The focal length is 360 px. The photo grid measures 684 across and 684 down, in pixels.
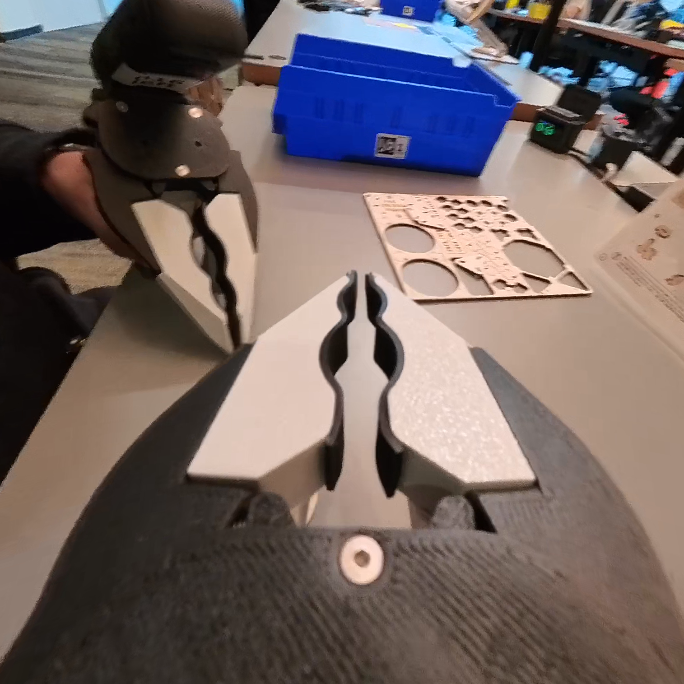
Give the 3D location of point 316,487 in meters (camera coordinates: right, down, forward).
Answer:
(-0.005, 0.029, 0.077)

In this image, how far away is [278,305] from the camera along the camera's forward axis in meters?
0.28

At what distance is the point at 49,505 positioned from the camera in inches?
7.19

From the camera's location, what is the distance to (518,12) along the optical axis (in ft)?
11.10

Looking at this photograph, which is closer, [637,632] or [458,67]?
[637,632]

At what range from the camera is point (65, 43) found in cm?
309.1

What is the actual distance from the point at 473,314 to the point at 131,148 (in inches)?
10.13

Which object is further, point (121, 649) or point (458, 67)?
point (458, 67)

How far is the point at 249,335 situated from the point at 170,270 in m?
0.07

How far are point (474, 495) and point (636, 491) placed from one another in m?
0.21

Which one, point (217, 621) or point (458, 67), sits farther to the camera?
point (458, 67)

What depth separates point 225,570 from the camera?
53 mm

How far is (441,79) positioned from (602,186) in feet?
0.98

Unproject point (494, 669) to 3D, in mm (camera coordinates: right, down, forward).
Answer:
(17, 36, 44)

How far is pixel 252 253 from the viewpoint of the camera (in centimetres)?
23.9

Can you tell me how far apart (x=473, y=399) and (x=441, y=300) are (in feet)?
0.75

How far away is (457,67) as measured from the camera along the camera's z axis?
0.53 metres

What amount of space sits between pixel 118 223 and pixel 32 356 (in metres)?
0.11

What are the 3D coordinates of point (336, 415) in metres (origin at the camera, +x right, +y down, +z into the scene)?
(-0.001, 0.015, 0.077)

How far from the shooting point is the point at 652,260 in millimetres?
300

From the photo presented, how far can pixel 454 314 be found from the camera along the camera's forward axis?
0.29 m
